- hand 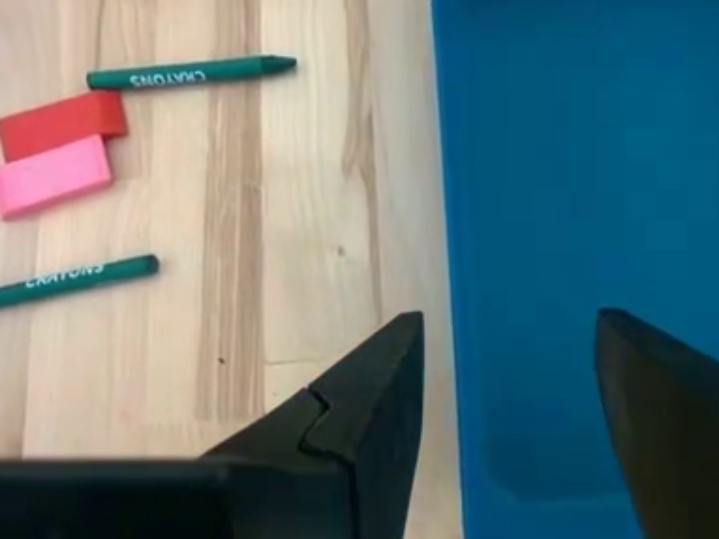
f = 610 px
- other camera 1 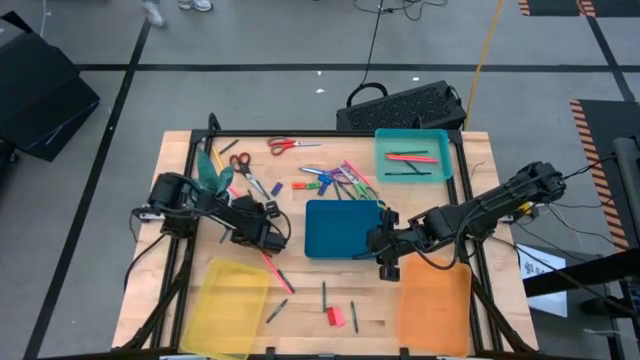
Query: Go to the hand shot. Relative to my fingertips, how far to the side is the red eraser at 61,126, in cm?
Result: About 17.2 centimeters left.
